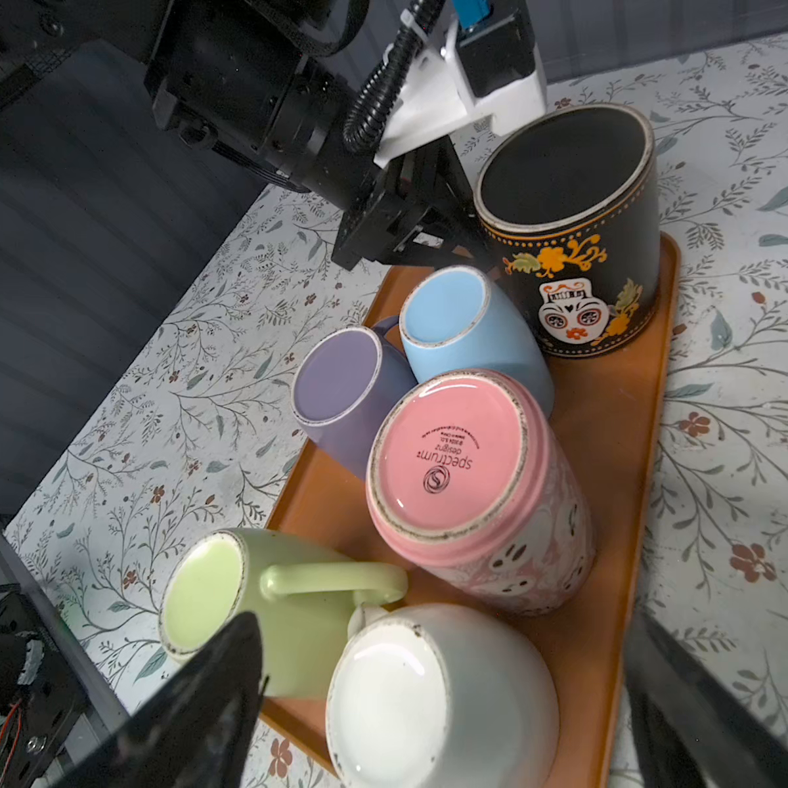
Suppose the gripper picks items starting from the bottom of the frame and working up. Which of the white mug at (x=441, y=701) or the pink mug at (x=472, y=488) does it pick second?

the pink mug

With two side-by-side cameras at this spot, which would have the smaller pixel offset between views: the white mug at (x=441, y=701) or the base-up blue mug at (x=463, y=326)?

the base-up blue mug

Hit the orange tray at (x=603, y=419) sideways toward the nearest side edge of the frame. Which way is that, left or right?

right

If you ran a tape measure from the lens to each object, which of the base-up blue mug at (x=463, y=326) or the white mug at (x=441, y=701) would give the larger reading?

the base-up blue mug

